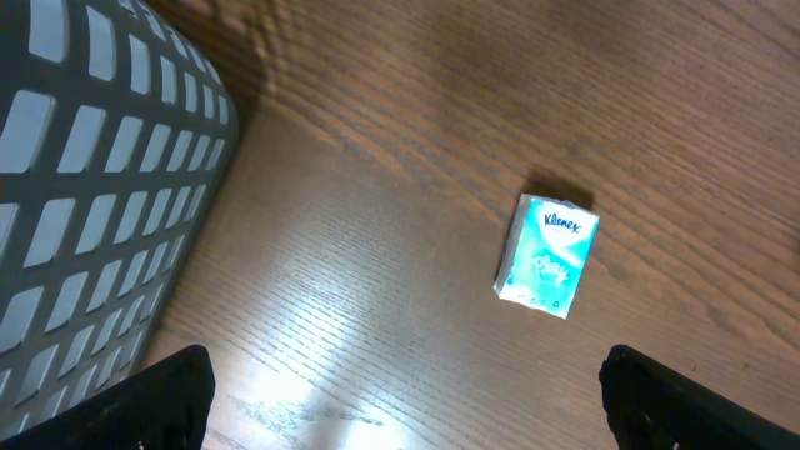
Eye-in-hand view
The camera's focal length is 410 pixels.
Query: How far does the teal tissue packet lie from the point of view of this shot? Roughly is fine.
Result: 27 cm
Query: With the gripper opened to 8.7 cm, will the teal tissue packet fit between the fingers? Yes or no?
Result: yes
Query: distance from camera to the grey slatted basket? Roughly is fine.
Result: 15 cm
